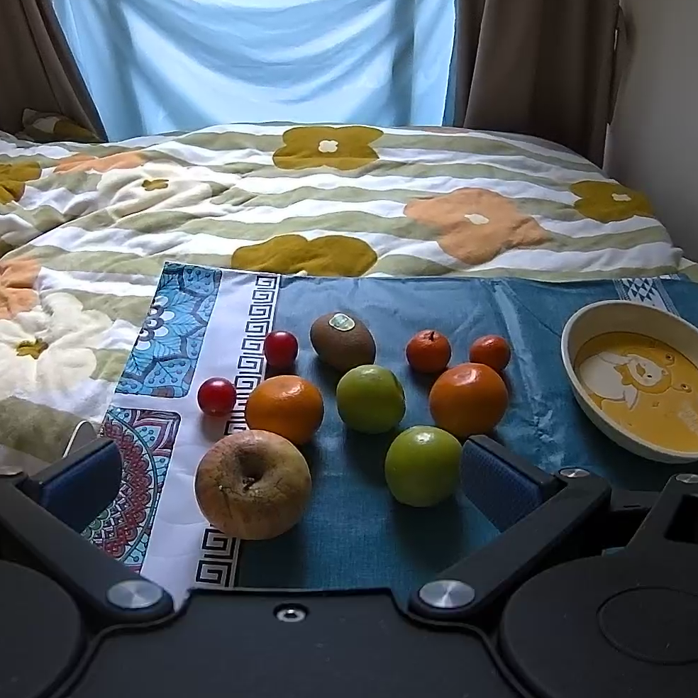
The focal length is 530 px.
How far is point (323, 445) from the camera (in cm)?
40.0
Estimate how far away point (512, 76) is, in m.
1.407
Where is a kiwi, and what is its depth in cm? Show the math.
Pixel: (342, 340)
Edges: (315, 350), (370, 332)
Size in pixels = √((370 - 315)² + (350 - 332)²) = 58 px
True size ≈ 5.0 cm
Depth = focal length × true size / size in pixels = 530 × 5.0 / 58 = 45.7 cm
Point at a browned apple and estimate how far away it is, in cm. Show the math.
Pixel: (253, 484)
Edges: (194, 485), (311, 485)
Size in pixels = 311 - 194 = 117 px
True size ≈ 7.3 cm
Depth = focal length × true size / size in pixels = 530 × 7.3 / 117 = 33.1 cm
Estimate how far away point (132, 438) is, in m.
0.406
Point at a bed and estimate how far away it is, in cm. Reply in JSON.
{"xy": [300, 199], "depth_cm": 112.2}
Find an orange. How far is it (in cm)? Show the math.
Pixel: (285, 408)
Edges: (251, 393), (321, 420)
Size in pixels = √((321 - 251)² + (420 - 393)²) = 75 px
True size ≈ 5.6 cm
Depth = focal length × true size / size in pixels = 530 × 5.6 / 75 = 39.6 cm
